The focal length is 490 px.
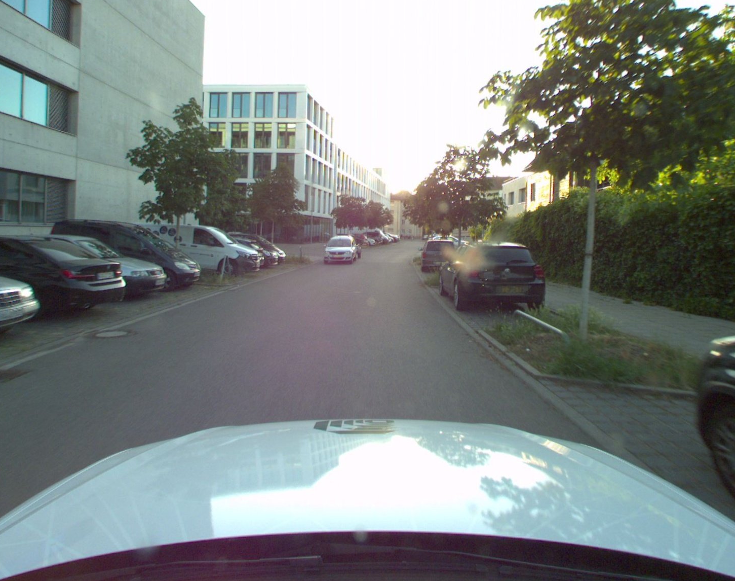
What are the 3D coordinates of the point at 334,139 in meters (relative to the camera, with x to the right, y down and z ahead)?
(-4.67, -20.79, 66.37)

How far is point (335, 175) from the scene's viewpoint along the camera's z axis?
6714 cm

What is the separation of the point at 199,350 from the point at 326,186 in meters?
59.5

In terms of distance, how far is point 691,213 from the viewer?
9547mm

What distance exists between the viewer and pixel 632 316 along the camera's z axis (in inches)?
382

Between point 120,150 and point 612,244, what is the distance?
801 inches

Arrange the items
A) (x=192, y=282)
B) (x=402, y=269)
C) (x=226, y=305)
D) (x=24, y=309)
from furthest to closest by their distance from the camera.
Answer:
(x=402, y=269), (x=192, y=282), (x=226, y=305), (x=24, y=309)

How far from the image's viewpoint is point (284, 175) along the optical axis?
93.6 ft

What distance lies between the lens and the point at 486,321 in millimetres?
8958

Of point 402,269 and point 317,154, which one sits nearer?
point 402,269

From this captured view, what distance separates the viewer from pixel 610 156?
251 inches

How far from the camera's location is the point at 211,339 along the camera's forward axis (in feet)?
24.7

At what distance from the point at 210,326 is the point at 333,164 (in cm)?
6084

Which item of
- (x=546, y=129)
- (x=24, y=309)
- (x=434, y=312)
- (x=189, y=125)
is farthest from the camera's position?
(x=189, y=125)

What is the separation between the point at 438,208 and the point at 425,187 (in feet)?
4.28

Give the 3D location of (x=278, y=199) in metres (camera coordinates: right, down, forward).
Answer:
(-5.18, -5.23, 27.85)

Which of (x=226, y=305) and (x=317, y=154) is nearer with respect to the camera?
(x=226, y=305)

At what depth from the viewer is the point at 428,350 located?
6936mm

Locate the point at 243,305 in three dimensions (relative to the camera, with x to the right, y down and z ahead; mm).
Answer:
(-2825, 317, 11179)

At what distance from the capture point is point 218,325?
8717 millimetres

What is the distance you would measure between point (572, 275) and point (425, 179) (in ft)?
18.5

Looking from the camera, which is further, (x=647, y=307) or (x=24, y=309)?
(x=647, y=307)

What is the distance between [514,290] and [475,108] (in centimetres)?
385
